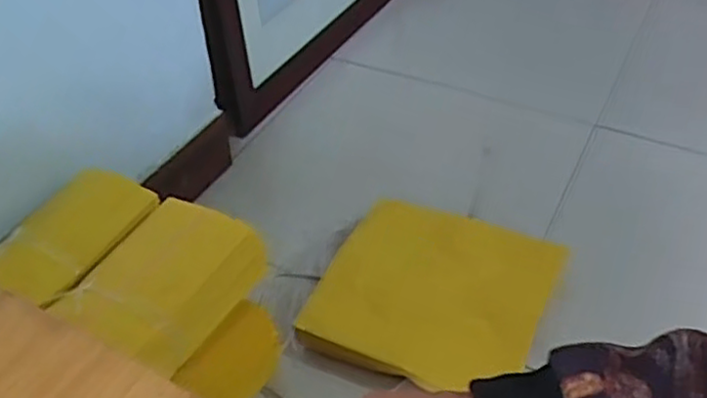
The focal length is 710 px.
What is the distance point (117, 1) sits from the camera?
1.04m

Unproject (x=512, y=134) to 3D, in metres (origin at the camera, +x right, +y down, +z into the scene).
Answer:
(0.325, -0.132, 1.447)

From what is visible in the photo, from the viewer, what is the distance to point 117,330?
0.73 metres

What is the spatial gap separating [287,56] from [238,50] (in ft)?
0.44

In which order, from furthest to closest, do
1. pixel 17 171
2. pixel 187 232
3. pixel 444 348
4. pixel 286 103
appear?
pixel 286 103
pixel 17 171
pixel 444 348
pixel 187 232

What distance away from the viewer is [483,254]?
1.03 meters

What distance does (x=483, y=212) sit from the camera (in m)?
1.56

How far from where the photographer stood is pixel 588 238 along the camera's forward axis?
1513 mm

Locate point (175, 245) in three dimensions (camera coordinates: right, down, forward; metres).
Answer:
(-0.201, 0.053, 0.793)

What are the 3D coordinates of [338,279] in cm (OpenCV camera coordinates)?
(-2.2, 11.5, 100.9)

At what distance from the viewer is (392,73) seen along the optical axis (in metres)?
1.47

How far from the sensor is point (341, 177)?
59.99 inches

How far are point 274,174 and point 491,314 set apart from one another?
628mm

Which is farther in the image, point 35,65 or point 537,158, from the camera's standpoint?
point 537,158

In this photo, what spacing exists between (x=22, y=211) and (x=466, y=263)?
69.3cm

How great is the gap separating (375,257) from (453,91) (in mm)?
541

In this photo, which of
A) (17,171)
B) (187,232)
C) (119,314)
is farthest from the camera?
(17,171)

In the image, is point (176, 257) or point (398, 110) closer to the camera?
point (176, 257)

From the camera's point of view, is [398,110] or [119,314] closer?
[119,314]

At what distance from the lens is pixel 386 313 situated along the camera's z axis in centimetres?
100.2

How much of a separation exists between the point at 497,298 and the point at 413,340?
13.2cm

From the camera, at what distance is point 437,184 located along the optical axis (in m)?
1.52

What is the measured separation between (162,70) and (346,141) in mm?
486
